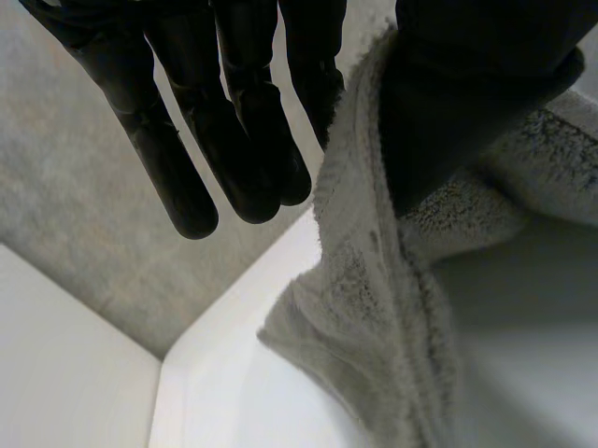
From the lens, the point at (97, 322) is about 0.593 meters away.
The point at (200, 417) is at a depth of 0.411 meters.
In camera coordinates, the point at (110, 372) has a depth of 0.519 meters.
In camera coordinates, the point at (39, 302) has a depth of 0.519 meters.
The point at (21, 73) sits 0.532 meters from the camera.
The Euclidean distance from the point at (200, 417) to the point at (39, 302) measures 0.300 meters.
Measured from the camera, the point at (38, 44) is 0.532 meters away.
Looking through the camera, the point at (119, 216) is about 0.604 meters away.
